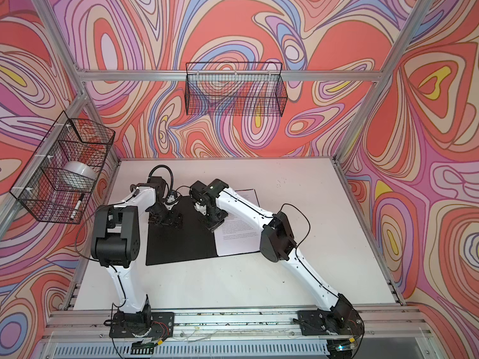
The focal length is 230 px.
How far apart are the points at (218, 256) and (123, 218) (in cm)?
47.1
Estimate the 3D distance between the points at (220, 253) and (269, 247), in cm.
30.9
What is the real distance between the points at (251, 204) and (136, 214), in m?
0.323
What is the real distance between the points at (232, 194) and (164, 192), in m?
0.288
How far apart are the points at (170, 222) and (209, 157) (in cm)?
52.1
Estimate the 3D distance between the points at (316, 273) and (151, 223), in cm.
60.5
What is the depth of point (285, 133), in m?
1.183
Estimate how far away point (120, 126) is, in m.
1.117
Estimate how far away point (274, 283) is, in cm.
84.1
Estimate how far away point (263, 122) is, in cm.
112.6
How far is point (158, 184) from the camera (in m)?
0.768
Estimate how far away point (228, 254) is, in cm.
89.8
